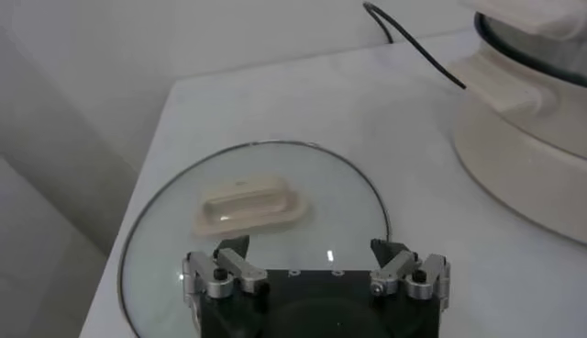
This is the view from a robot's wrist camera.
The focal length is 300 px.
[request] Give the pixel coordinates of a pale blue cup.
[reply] I can't find the pale blue cup in this picture.
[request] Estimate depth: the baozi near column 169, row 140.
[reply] I can't see the baozi here.
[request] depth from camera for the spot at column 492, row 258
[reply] 26.1 cm.
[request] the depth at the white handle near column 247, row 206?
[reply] 28.5 cm.
